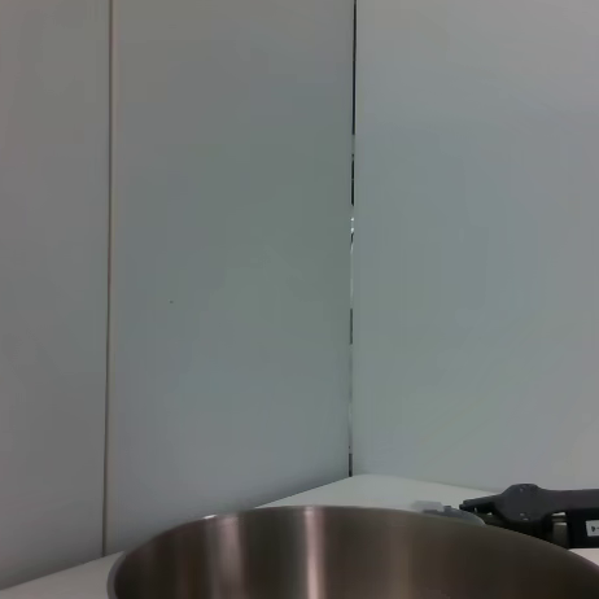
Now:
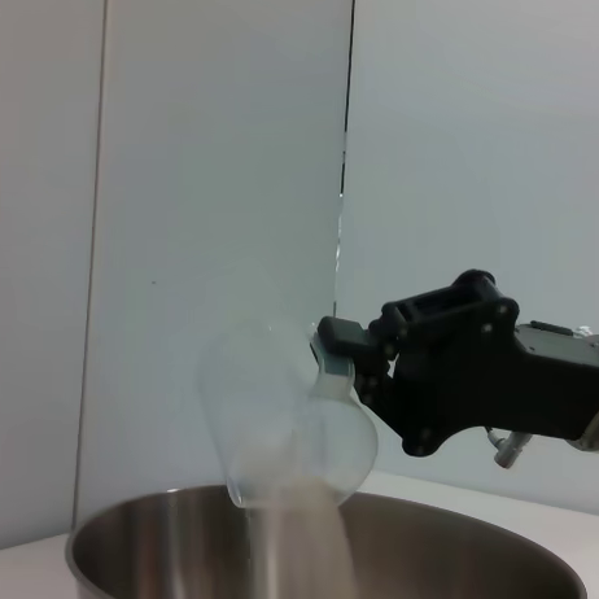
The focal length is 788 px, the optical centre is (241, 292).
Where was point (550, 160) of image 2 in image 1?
[562, 154]
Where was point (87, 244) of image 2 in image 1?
[103, 266]
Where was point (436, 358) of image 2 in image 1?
moved
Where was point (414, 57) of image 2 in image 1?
[418, 58]
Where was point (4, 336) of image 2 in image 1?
[26, 364]
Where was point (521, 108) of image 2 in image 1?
[530, 104]
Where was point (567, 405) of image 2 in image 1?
moved
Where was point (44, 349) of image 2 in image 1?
[67, 374]
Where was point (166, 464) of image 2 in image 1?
[193, 482]
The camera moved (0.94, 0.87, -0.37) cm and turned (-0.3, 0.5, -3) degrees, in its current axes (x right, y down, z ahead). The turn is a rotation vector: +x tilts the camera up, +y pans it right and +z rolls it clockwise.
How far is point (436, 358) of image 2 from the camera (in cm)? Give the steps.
Match in image 1: it moved, so can't triangulate
Estimated depth: about 35.3 cm
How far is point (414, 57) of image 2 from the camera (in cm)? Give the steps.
Match in image 1: (418, 58)
Lens distortion: small
With the camera's turn undone = (418, 58) rotated by (0.3, -0.5, 3) degrees = (423, 63)
Shift in x = 423 - 414 = 9 px, too small to triangulate
Estimated depth: about 90.2 cm
